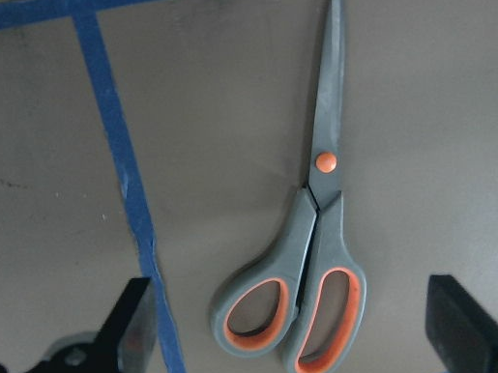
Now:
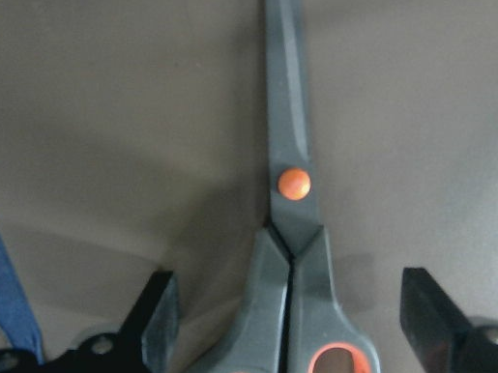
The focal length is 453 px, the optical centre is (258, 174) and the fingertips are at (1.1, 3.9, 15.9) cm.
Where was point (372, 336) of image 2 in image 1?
[364, 267]
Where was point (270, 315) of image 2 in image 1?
[300, 244]
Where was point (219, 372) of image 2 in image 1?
[263, 276]
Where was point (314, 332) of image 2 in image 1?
[327, 258]
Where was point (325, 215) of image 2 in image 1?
[344, 184]
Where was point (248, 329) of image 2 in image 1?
[284, 251]
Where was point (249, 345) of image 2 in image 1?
[284, 261]
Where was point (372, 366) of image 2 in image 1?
[361, 286]
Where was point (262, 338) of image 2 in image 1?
[293, 258]
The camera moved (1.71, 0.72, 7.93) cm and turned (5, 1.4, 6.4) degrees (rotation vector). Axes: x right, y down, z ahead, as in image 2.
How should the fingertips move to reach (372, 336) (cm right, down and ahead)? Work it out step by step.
Same point in image 1: (364, 267)
Lens distortion: small
Corrected for the turn = (364, 267) rotated by (-5, -1.4, -6.4) degrees = (367, 296)
Shift in y = 296 - 336 = -40 px
Pixels from centre = 296 - 174 = 122 px
Depth = (focal length × move down - pixels from centre × move ahead) / shift = (453 × 0.72 - 122 × 7.93) / (-40) = (326.16 - 967.46) / (-40) = -641.3 / (-40) = 16.0 cm
Right of the camera = (x - centre x) × depth / focal length = (372 - 258) × 16.0 / 453 = 4.0 cm
Down from the camera = (y - centre y) × depth / focal length = (336 - 174) × 16.0 / 453 = 5.7 cm
From the fingertips = (right, down, depth) - fingertips = (4.0, 5.7, 16.0) - (1.1, 3.9, 15.9) = (2.9, 1.8, 0.1) cm
Is that point where the fingertips would close? no
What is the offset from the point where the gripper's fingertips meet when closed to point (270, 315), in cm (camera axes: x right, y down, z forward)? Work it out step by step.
Same point in image 1: (300, 244)
Lens distortion: small
Corrected for the turn = (300, 244) rotated by (-5, -1.4, -6.4) degrees = (299, 280)
Shift in y = 280 - 315 = -35 px
Pixels from centre = 280 - 174 = 106 px
Depth = (focal length × move down - pixels from centre × move ahead) / shift = (453 × 0.72 - 106 × 7.93) / (-35) = (326.16 - 840.58) / (-35) = -514.42 / (-35) = 14.7 cm
Right of the camera = (x - centre x) × depth / focal length = (270 - 258) × 14.7 / 453 = 0.4 cm
Down from the camera = (y - centre y) × depth / focal length = (315 - 174) × 14.7 / 453 = 4.6 cm
From the fingertips = (right, down, depth) - fingertips = (0.4, 4.6, 14.7) - (1.1, 3.9, 15.9) = (-0.7, 0.7, -1.2) cm
Is that point where the fingertips would close? yes
